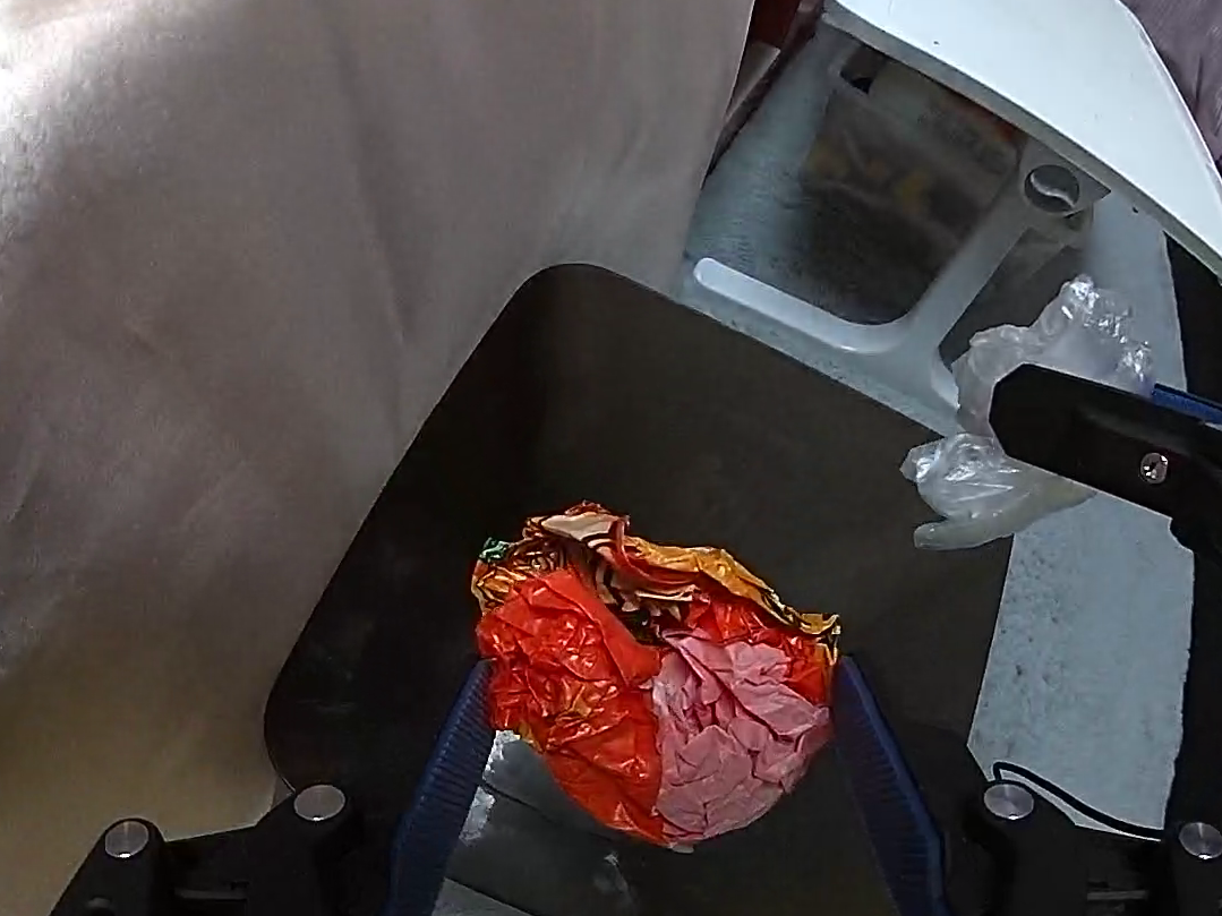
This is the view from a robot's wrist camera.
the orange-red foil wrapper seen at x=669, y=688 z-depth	98 mm.
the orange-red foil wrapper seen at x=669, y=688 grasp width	61 mm.
